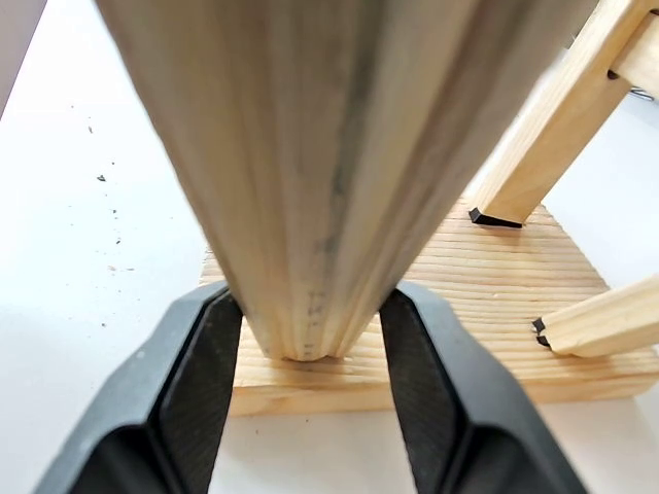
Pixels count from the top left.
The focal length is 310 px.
From where the camera sits, does the spot at <309, 373> lie nearer than the spot at <275, 249>? Return a boolean. false
Which has the larger distance to the camera, the spot at <650, 173> or the spot at <92, 321>? Tell me briefly. That's the spot at <650, 173>.
How far away does the spot at <561, 124> sit from the point where this was shot? Tell me briefly. Somewhere near 6.2 inches.
